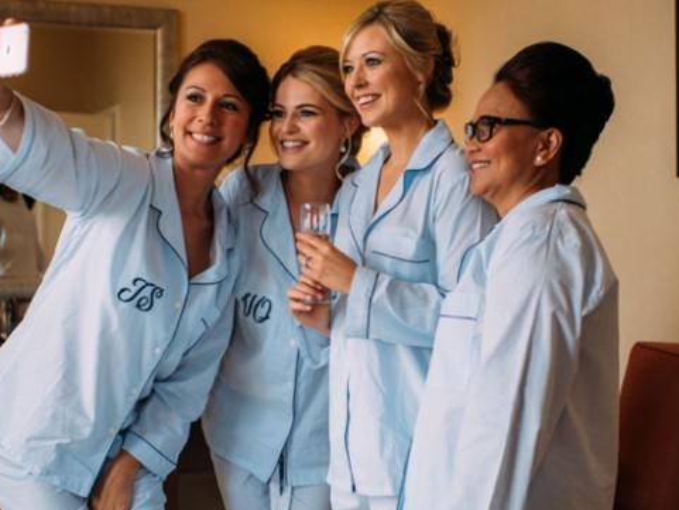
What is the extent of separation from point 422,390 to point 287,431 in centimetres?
40

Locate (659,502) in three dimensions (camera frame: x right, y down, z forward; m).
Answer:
(0.81, 0.63, 2.85)

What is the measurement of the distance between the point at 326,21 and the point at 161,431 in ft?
10.2

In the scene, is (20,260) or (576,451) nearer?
(576,451)

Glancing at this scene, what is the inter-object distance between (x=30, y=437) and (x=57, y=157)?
54 centimetres

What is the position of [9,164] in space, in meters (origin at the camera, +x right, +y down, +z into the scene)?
(-0.56, -0.15, 1.92)

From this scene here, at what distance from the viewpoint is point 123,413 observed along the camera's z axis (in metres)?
2.18

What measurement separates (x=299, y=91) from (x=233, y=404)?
2.26 feet

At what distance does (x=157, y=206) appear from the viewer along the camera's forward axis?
2206 mm

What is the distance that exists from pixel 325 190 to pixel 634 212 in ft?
4.54

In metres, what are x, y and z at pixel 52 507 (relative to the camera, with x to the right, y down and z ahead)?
(-0.55, 0.48, 2.14)

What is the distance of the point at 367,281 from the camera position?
2041 millimetres

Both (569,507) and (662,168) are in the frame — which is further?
(662,168)

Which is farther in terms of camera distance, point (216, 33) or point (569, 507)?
point (216, 33)

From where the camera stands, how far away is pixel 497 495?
1.61 metres

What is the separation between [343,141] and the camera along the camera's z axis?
245 cm

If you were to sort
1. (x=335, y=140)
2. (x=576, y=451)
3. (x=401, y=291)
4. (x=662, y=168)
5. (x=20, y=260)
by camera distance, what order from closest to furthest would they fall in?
1. (x=576, y=451)
2. (x=401, y=291)
3. (x=335, y=140)
4. (x=662, y=168)
5. (x=20, y=260)

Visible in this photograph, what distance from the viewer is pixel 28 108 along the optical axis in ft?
6.31

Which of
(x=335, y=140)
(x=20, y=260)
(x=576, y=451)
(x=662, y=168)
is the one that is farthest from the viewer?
(x=20, y=260)

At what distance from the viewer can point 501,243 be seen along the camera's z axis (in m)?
1.70

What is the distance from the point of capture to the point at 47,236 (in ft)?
14.8

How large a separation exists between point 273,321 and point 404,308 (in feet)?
1.44

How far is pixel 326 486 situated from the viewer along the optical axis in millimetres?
2418
